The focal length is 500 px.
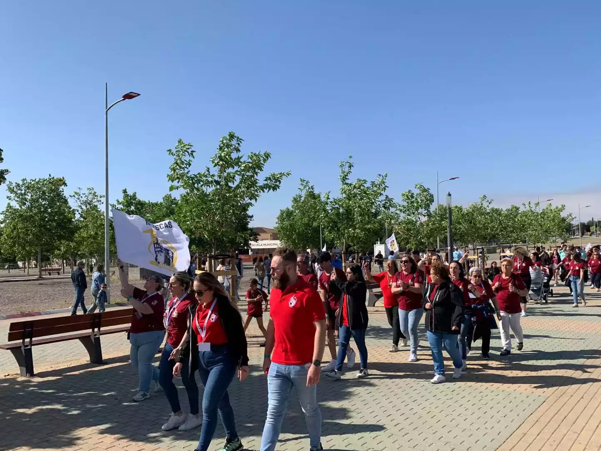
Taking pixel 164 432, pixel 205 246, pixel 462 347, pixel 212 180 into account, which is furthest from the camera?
pixel 205 246

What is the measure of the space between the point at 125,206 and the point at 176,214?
55865 mm

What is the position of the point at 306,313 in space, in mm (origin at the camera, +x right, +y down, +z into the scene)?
(47, 702, 3990)

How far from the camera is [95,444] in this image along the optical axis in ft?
16.0

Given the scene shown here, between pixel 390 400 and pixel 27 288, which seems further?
pixel 27 288

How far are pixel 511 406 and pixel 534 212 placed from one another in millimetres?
49440

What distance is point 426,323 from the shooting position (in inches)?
273

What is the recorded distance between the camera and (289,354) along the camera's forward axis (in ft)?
13.0

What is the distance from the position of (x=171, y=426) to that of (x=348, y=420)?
6.14ft

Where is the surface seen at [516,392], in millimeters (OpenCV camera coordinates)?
(2789, 2150, 6339)

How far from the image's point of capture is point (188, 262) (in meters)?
7.92

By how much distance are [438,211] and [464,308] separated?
3619 cm

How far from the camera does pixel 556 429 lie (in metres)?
4.98

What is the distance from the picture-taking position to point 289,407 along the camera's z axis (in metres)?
5.84

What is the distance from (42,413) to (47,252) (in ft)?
139

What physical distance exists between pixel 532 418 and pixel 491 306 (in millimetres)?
3469

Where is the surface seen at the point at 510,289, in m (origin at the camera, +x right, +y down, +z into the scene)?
(3.54, 1.08, 8.33)

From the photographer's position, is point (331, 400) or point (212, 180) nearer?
point (331, 400)

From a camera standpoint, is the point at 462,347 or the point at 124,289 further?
the point at 462,347

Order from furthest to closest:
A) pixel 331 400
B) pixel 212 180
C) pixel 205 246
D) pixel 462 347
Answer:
pixel 205 246, pixel 212 180, pixel 462 347, pixel 331 400

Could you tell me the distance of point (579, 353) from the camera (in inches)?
333

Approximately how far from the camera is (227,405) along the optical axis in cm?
445

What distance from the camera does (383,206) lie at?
24125 mm
